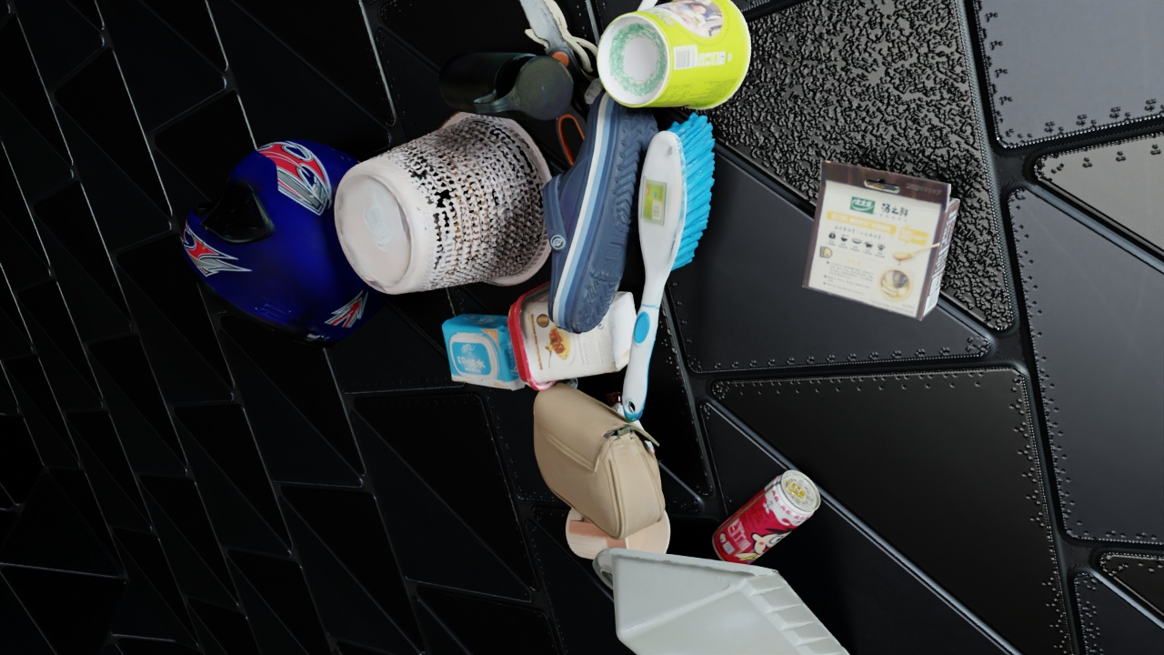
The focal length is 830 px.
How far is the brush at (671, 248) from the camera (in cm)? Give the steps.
Edge pixels: (676, 123), (639, 419)
Real span parallel to the image plane ~ 31.1 cm
Apparent span = sqrt((676 - 639)**2 + (419 - 123)**2) = 298 px
Depth = focal length * real span / apparent span = 830 * 31.1 / 298 = 86.6 cm
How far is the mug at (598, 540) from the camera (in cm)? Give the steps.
Edge pixels: (564, 533), (670, 536)
Real span parallel to the image plane ~ 13.2 cm
Apparent span = sqrt((670 - 564)**2 + (536 - 533)**2) = 106 px
Depth = focal length * real span / apparent span = 830 * 13.2 / 106 = 103.4 cm
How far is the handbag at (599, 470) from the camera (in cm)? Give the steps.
Edge pixels: (533, 416), (665, 510)
Real span parallel to the image plane ~ 19.0 cm
Apparent span = sqrt((665 - 533)**2 + (510 - 416)**2) = 162 px
Depth = focal length * real span / apparent span = 830 * 19.0 / 162 = 97.3 cm
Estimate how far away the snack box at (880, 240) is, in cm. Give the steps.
Edge pixels: (812, 225), (948, 252)
Real span parallel to the image plane ~ 12.3 cm
Apparent span = sqrt((948 - 812)**2 + (252 - 225)**2) = 139 px
Depth = focal length * real span / apparent span = 830 * 12.3 / 139 = 73.4 cm
